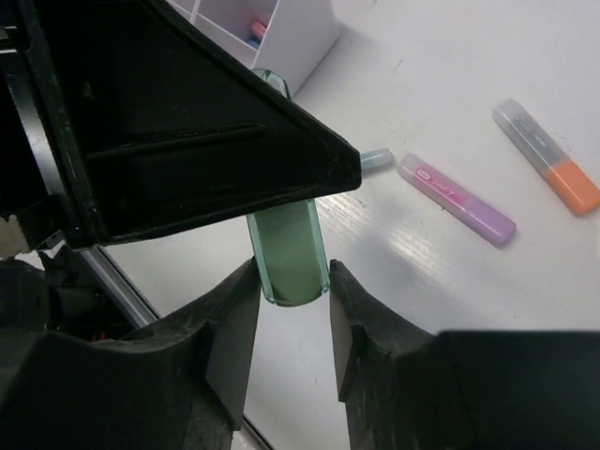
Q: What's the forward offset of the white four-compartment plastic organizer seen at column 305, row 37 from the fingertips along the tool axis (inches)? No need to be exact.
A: 12 inches in the pointing direction.
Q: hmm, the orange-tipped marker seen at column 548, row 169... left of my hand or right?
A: Right for the orange-tipped marker seen at column 548, row 169.
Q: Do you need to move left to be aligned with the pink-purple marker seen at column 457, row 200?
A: No.
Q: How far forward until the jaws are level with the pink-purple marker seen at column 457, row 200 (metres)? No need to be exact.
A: 0.14 metres along the approach axis.
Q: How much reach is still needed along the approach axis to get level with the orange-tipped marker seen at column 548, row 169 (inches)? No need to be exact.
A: About 6 inches, forward only.
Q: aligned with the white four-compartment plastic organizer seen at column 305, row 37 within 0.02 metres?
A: No.
